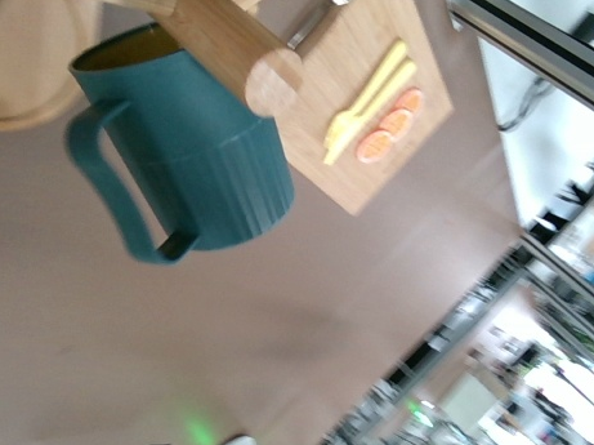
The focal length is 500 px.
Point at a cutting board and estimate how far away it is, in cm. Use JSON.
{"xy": [358, 30], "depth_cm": 55.6}
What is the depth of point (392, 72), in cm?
64.1
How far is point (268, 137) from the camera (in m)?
0.243
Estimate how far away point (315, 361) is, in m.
1.252
